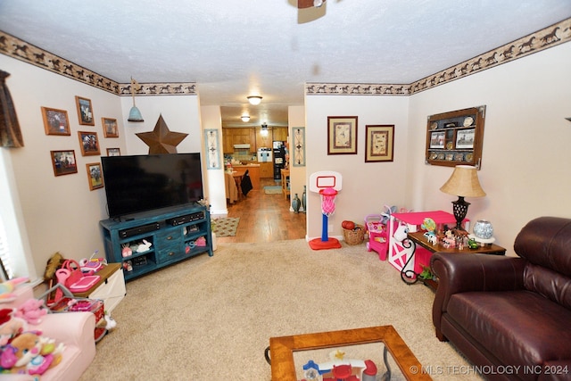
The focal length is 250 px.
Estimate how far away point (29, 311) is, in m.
1.594
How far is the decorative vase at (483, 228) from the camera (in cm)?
221.9
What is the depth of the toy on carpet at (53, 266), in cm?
207.3
